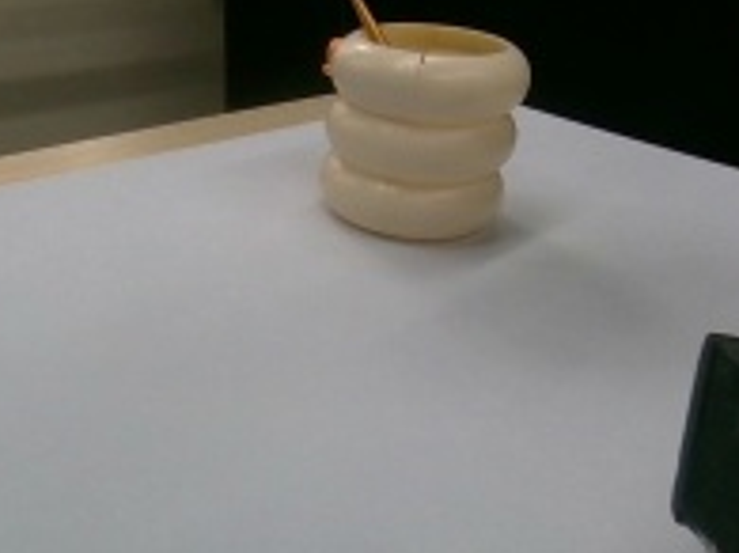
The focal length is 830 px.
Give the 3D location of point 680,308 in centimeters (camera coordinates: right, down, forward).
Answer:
(14.4, 1.6, 43.0)

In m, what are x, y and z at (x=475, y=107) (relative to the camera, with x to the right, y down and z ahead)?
(0.049, -0.083, 0.428)

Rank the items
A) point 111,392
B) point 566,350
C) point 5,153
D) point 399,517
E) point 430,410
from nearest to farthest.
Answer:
point 399,517
point 111,392
point 430,410
point 566,350
point 5,153

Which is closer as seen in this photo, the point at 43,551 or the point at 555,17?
the point at 43,551

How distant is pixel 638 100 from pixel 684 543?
86.0 centimetres

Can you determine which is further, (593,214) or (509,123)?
(593,214)

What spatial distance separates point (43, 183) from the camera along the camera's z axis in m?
0.474

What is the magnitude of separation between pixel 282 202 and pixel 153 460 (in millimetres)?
246

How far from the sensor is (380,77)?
16.73 inches

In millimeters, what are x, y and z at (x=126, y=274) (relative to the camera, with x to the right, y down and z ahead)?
(-118, -1, 388)

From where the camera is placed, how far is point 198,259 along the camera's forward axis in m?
0.411

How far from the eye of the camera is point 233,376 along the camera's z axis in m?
0.323

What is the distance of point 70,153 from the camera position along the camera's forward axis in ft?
1.936

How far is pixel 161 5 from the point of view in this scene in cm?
182.9

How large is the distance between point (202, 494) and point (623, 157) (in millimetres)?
468

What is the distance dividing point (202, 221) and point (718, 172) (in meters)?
0.369

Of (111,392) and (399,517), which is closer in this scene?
(399,517)

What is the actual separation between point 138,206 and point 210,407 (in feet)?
0.638

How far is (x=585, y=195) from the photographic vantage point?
1.823 feet

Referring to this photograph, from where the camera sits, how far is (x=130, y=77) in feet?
5.993

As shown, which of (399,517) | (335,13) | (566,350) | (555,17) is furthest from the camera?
(335,13)

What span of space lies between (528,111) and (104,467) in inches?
21.28

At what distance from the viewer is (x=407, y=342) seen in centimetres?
36.7
